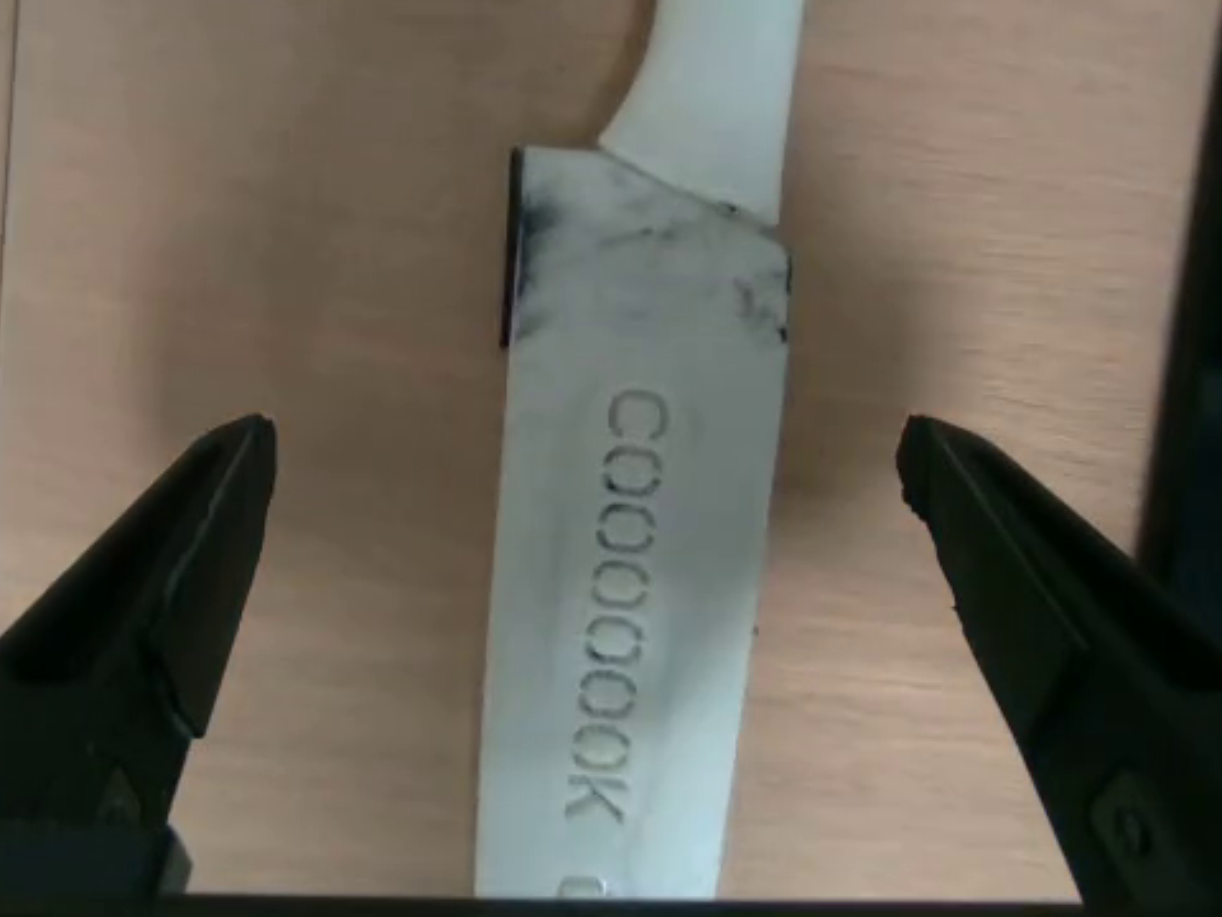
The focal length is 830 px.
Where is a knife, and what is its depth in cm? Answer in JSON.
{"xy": [650, 666], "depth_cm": 14.1}
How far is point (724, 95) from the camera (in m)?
0.134
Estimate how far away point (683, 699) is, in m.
0.143
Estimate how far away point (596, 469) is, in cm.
13.9
